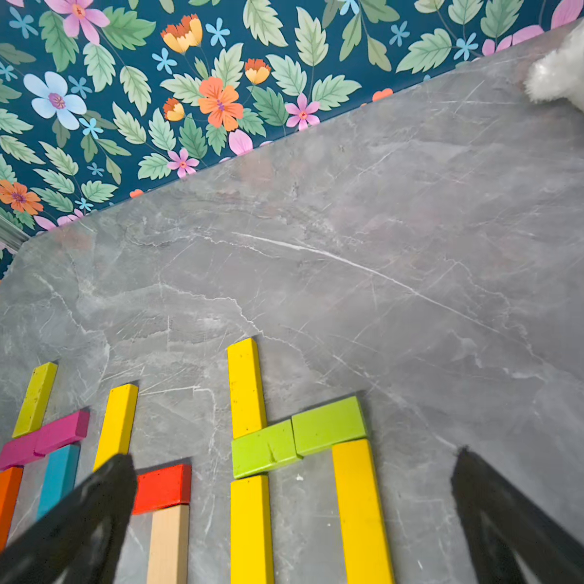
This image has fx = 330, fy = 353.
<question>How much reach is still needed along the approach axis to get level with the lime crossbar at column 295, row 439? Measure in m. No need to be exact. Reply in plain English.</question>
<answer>Counting only the direction the gripper points, the lime crossbar at column 295, row 439 is ahead of the jaw tips by 0.13 m.</answer>
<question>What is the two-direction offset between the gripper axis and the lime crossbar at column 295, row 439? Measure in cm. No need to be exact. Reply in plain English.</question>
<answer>The alignment correction needed for the lime crossbar at column 295, row 439 in the end effector's frame is 1 cm right and 14 cm down.</answer>
